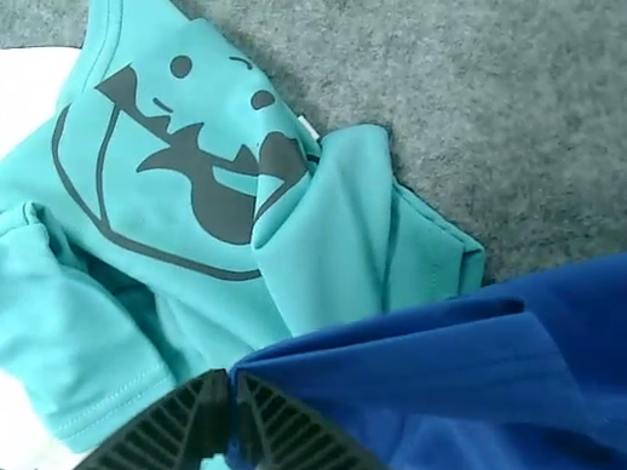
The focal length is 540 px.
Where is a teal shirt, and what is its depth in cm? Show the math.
Location: (171, 230)
Edge pixels: (84, 450), (299, 123)
Size in the image = sqrt((299 - 84)^2 + (450 - 123)^2) = 391 px
Physical size: about 16.8 cm
Depth = focal length * physical size / size in the image = 540 * 16.8 / 391 = 23.2 cm
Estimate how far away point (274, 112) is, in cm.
21.8
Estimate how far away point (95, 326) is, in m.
0.22
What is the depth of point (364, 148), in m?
0.22
